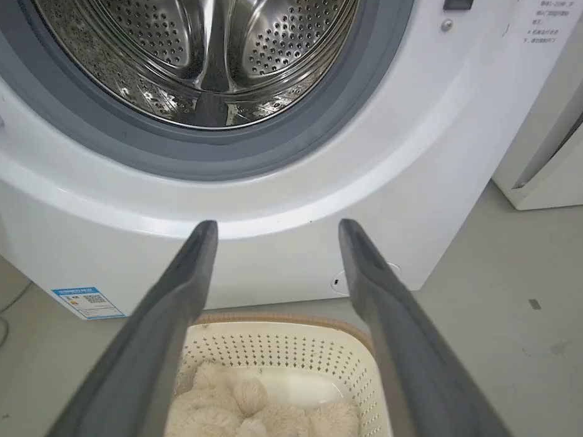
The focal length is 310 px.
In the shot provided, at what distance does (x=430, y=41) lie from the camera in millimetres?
250

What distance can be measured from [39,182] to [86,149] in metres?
0.070

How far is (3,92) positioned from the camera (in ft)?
0.800

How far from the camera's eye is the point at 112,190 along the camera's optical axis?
33.7 cm

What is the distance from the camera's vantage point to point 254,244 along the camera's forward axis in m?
0.400

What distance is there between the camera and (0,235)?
34.6cm

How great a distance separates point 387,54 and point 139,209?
0.312 metres

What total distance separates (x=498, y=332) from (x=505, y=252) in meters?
0.188

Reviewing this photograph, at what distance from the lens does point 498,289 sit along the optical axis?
586 mm

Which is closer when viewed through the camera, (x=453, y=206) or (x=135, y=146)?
(x=135, y=146)

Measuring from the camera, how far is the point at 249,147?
0.336m

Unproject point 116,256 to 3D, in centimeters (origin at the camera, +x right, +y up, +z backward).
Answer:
(-23.1, -5.0, -39.3)

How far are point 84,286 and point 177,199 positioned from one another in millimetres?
232

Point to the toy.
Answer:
(262, 415)

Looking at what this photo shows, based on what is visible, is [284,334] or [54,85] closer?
[54,85]

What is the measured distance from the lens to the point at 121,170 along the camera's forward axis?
319 millimetres

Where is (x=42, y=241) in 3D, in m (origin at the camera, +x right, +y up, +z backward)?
(-0.305, -0.029, -0.359)

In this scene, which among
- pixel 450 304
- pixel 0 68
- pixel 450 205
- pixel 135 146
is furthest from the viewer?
pixel 450 304
